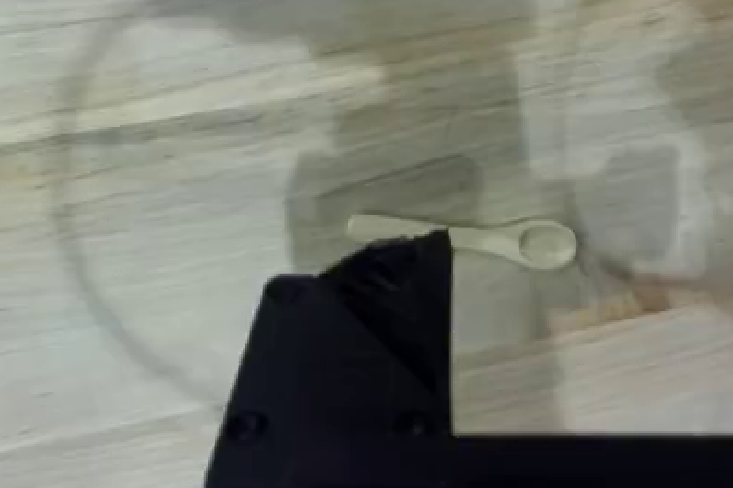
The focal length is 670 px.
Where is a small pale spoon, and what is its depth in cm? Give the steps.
Position in the image: (477, 238)
Endpoints: (347, 227), (576, 247)
Size in pixels = sqrt((576 - 347)^2 + (247 - 227)^2) = 230 px
Physical size: about 11.3 cm
Depth = focal length * physical size / size in pixels = 670 * 11.3 / 230 = 32.9 cm
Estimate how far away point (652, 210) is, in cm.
34.1
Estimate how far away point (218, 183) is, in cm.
30.8
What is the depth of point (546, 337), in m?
0.342
